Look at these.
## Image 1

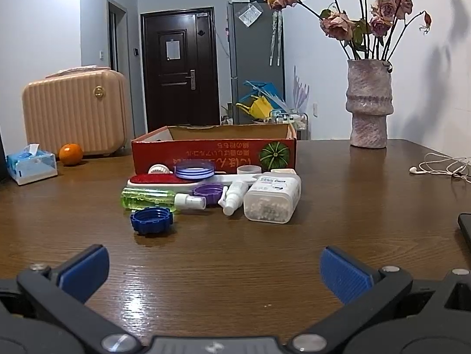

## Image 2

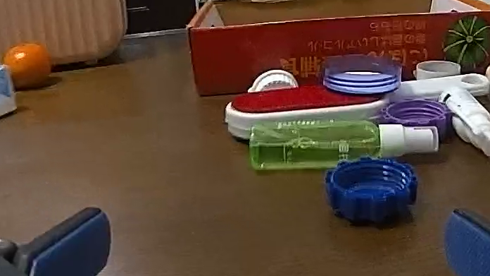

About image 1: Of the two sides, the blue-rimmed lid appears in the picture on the left.
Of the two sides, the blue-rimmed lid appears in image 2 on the right.
